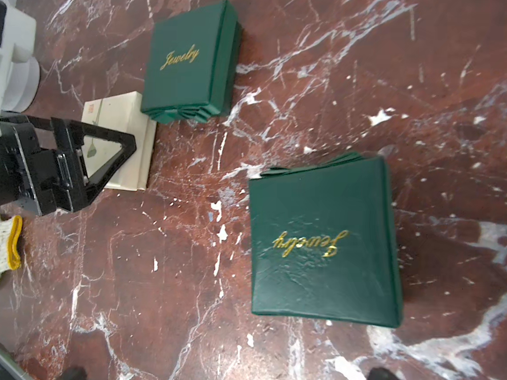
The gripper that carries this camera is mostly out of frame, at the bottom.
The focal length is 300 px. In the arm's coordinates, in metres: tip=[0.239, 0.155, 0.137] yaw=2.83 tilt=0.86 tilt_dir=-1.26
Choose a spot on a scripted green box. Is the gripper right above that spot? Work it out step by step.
Scripted green box: pixel (191, 65)
Where the gripper would land: (333, 324)
Gap right in the image ≈ -0.095 m
Gap up in the image ≈ 0.194 m
Image right, in the arm's axes = (cos(yaw), sin(yaw)) = (cos(2.83), sin(2.83)) = (-0.952, 0.307)
Image up, in the arm's axes = (-sin(yaw), cos(yaw)) = (-0.307, -0.952)
Move = gap right · image right + gap up · image up = -0.095 · (-0.952, 0.307) + 0.194 · (-0.307, -0.952) = (0.031, -0.214) m
Goal = tip + move = (0.239, 0.155) + (0.031, -0.214) = (0.270, -0.059) m
Length of the move = √(0.031² + (-0.214)²) = 0.216 m
Lined up (within 0.02 m)? 0.216 ≥ 0.02, so no
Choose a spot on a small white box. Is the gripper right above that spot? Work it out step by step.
Small white box: pixel (114, 112)
Where the gripper would land: (333, 324)
Gap right in the image ≈ -0.193 m
Gap up in the image ≈ 0.181 m
Image right, in the arm's axes = (cos(yaw), sin(yaw)) = (cos(2.83), sin(2.83)) = (-0.952, 0.307)
Image up, in the arm's axes = (-sin(yaw), cos(yaw)) = (-0.307, -0.952)
Move = gap right · image right + gap up · image up = -0.193 · (-0.952, 0.307) + 0.181 · (-0.307, -0.952) = (0.128, -0.232) m
Goal = tip + move = (0.239, 0.155) + (0.128, -0.232) = (0.367, -0.077) m
Length of the move = √(0.128² + (-0.232)²) = 0.265 m
Lined up (within 0.02 m)? 0.265 ≥ 0.02, so no
